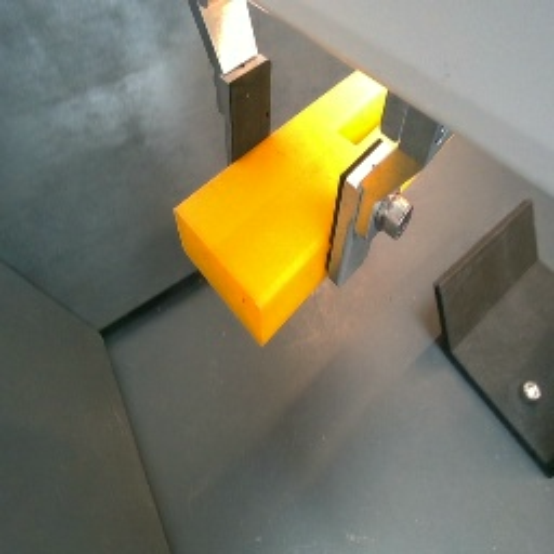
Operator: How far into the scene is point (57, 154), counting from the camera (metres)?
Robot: 0.227 m
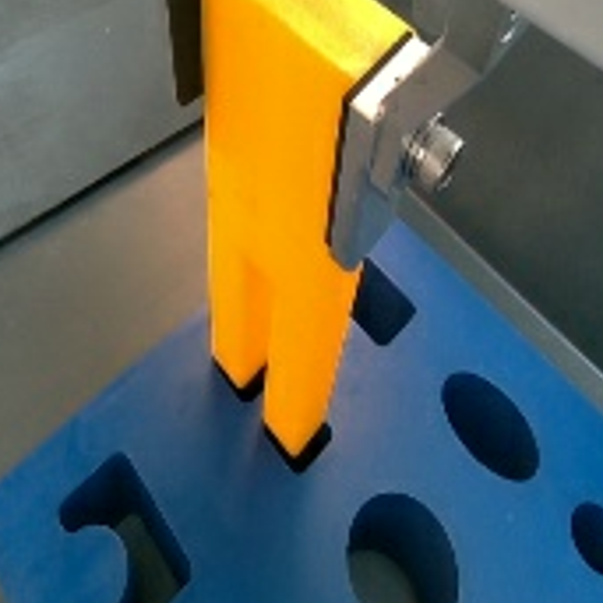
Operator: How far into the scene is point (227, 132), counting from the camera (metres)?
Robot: 0.153 m
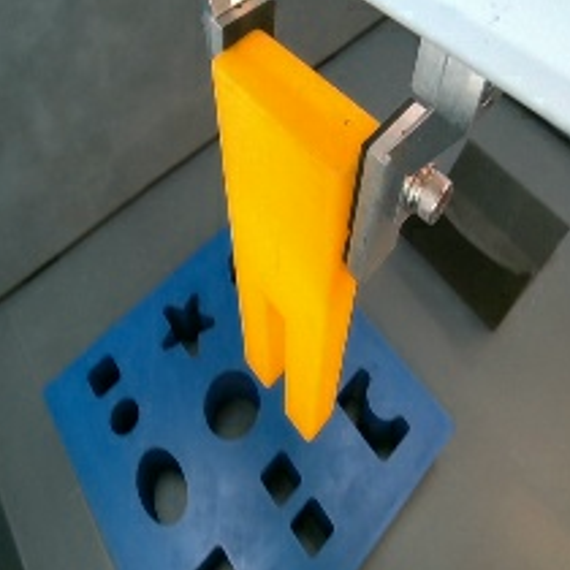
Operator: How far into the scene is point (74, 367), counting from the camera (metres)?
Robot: 0.338 m
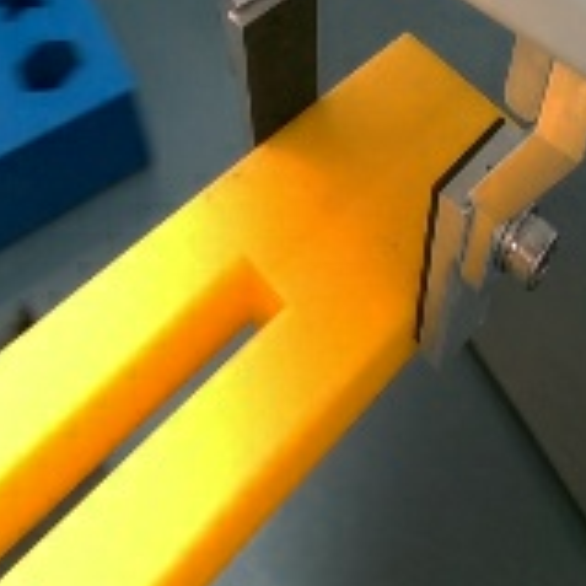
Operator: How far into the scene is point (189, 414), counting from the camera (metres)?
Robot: 0.120 m
